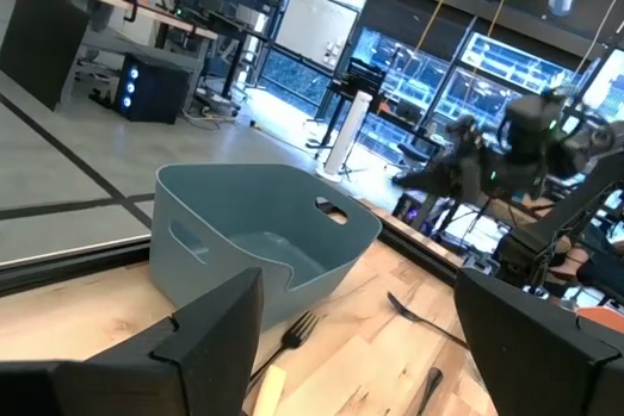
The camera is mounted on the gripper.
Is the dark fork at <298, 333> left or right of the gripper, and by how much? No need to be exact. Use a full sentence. To be in line with the dark fork at <298, 333>, the fingertips should slide 4 centimeters left.
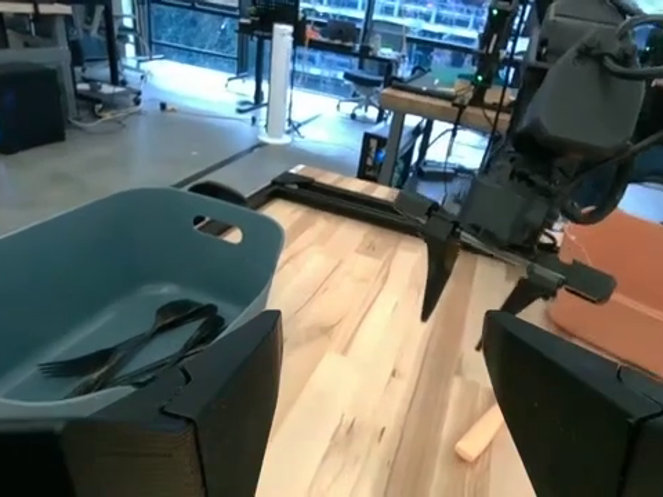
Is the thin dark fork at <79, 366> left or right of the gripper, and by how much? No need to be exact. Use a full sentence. To be in line with the thin dark fork at <79, 366>, the fingertips should slide 24 centimeters left.
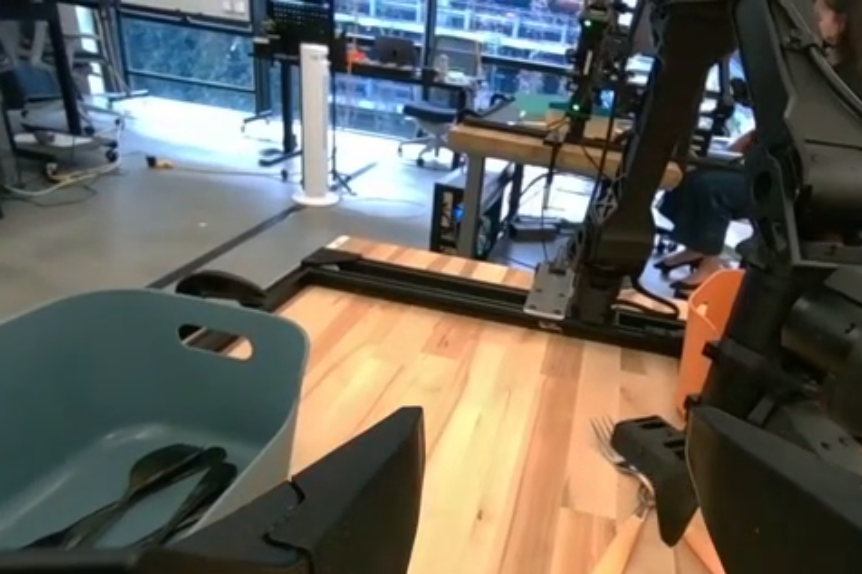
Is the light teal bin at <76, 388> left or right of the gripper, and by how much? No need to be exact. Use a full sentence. To be in line with the light teal bin at <76, 388>, the fingertips should slide 32 centimeters left.
